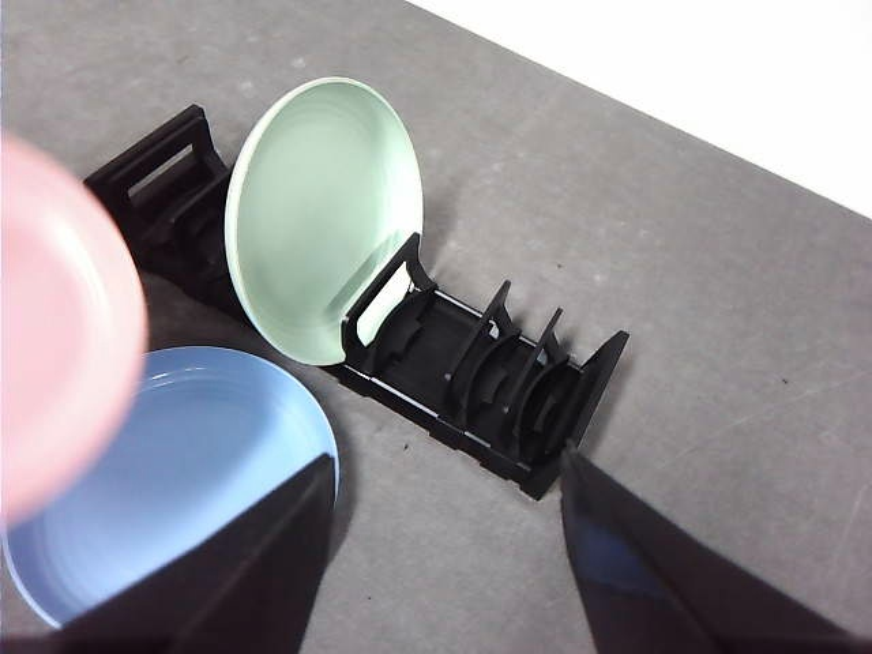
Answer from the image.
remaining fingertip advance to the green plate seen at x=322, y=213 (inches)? Looks like 13.7 in.
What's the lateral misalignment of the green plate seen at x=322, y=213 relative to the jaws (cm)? Should be 9.2 cm left.
